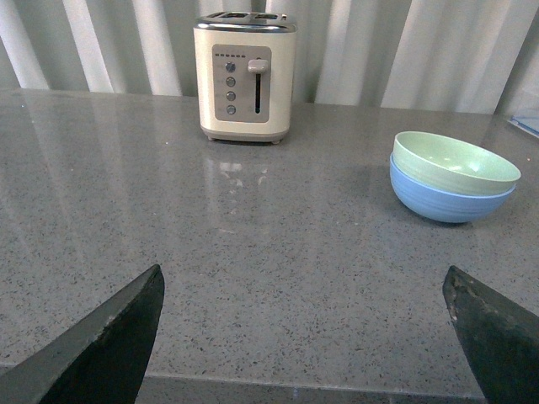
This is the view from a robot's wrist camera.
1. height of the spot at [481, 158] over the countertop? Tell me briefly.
The spot at [481, 158] is 5.9 centimetres above the countertop.
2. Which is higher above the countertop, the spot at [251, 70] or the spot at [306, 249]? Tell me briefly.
The one that's higher is the spot at [251, 70].
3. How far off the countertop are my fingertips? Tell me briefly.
To bring its tips level with the countertop, the hand must descend 14.2 centimetres.
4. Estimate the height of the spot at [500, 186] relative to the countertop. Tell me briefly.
Measured up from the countertop, the spot at [500, 186] is at 6.4 centimetres.
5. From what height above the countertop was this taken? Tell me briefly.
The camera is 21.4 centimetres above the countertop.
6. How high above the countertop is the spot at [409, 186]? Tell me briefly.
Relative to the countertop, the height of the spot at [409, 186] is 4.6 centimetres.
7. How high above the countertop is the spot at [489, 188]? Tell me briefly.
The spot at [489, 188] is 6.2 centimetres above the countertop.
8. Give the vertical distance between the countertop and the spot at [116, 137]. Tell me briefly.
Measured up from the countertop, the spot at [116, 137] is at 0.0 centimetres.
